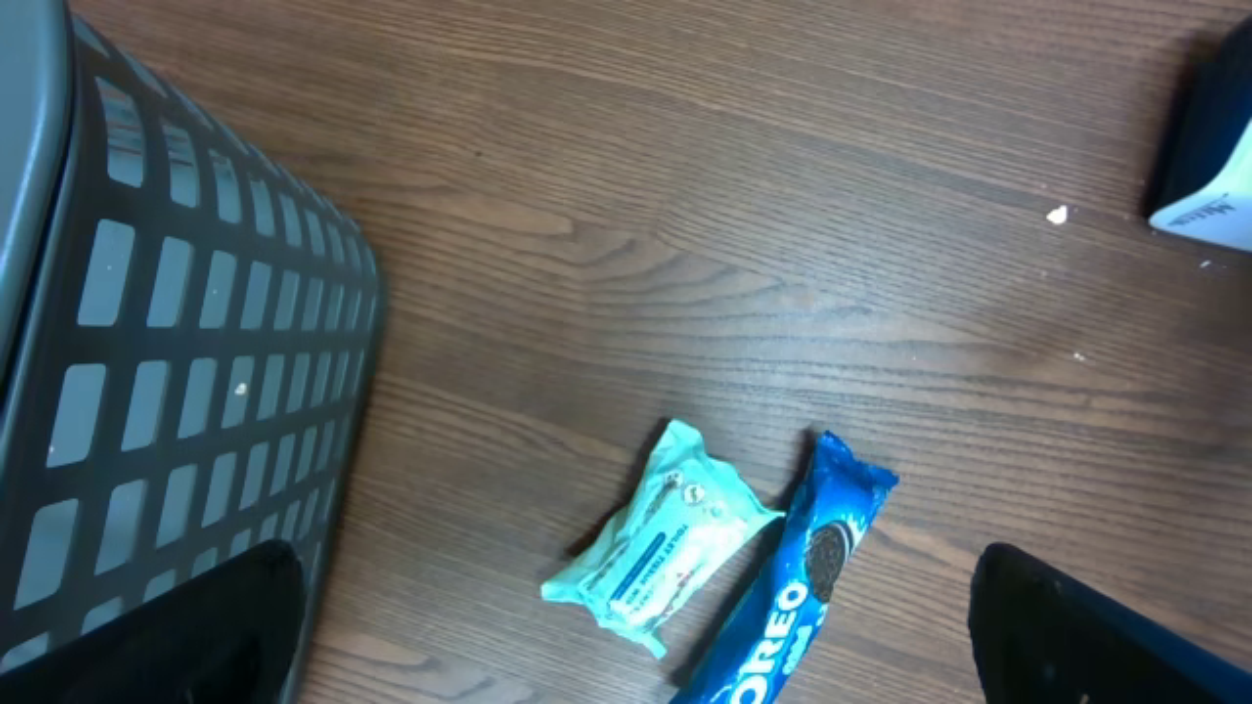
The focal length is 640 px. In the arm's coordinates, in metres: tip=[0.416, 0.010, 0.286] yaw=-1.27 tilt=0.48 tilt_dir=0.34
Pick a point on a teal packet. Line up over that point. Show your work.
Teal packet: pixel (693, 515)
Where the gripper would land: (638, 419)
Gap right in the image ≈ 0.031 m
Gap up in the image ≈ -0.051 m
Image right, in the arm's axes = (cos(yaw), sin(yaw)) = (cos(-1.27), sin(-1.27)) = (0.296, -0.955)
Image up, in the arm's axes = (-sin(yaw), cos(yaw)) = (0.955, 0.296)
Move = gap right * image right + gap up * image up = 0.031 * (0.296, -0.955) + (-0.051) * (0.955, 0.296) = (-0.040, -0.045) m
Target = tip + move = (0.416, 0.010) + (-0.040, -0.045) = (0.376, -0.035) m
Distance to move = sqrt((-0.040)^2 + (-0.045)^2) = 0.060 m
Lined up already (within 0.02 m)? 0.060 >= 0.02, so no
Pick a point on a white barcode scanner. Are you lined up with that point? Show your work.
White barcode scanner: pixel (1202, 208)
Where the gripper would land: (638, 419)
Gap right in the image ≈ 0.295 m
Gap up in the image ≈ 0.119 m
Image right, in the arm's axes = (cos(yaw), sin(yaw)) = (cos(-1.27), sin(-1.27)) = (0.296, -0.955)
Image up, in the arm's axes = (-sin(yaw), cos(yaw)) = (0.955, 0.296)
Move = gap right * image right + gap up * image up = 0.295 * (0.296, -0.955) + 0.119 * (0.955, 0.296) = (0.201, -0.247) m
Target = tip + move = (0.416, 0.010) + (0.201, -0.247) = (0.617, -0.237) m
Distance to move = sqrt(0.201^2 + (-0.247)^2) = 0.318 m
Lined up (within 0.02 m)? 0.318 >= 0.02, so no
